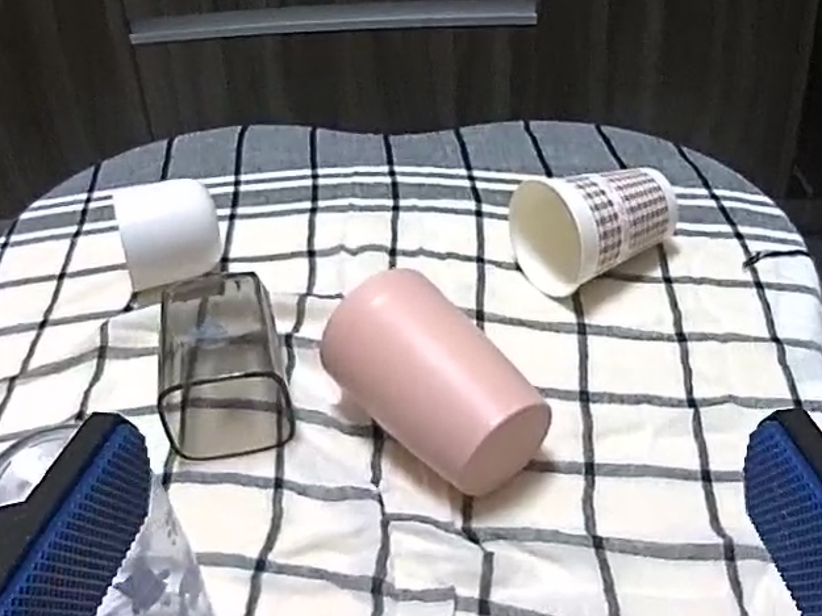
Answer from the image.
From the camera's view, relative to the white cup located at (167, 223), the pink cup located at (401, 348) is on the right.
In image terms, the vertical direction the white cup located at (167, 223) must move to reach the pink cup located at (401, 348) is down.
